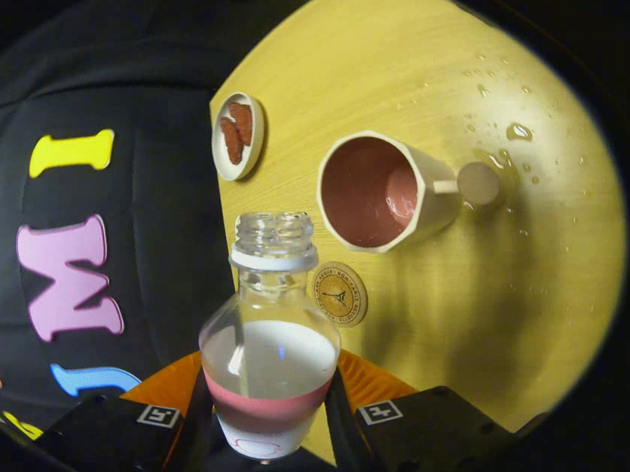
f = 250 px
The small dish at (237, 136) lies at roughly 0.436 meters from the camera.
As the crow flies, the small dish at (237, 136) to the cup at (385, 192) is 0.343 meters.
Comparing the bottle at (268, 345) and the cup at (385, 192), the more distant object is the cup.
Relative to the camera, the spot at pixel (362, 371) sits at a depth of 0.105 meters.
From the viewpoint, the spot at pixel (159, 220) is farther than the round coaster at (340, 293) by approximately 0.252 meters.
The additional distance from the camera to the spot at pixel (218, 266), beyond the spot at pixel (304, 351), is 0.561 meters.
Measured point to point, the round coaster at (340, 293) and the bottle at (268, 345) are 0.247 meters apart.
